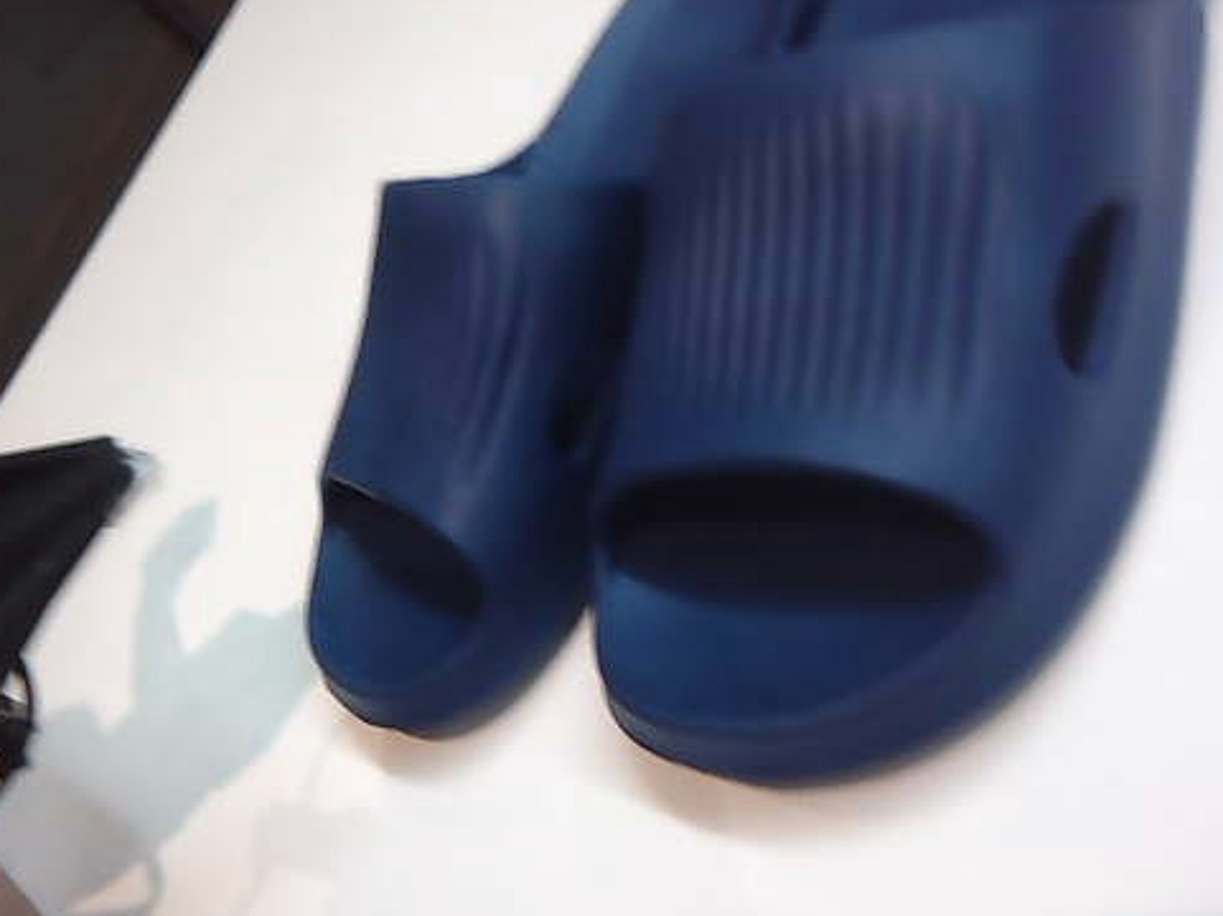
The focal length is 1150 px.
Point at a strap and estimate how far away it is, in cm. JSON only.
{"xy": [878, 217], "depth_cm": 22.4}
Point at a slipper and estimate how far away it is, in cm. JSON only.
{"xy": [896, 370], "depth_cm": 22.0}
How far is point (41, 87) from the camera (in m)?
2.49
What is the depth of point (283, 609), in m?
0.41
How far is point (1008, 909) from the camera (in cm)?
21.2
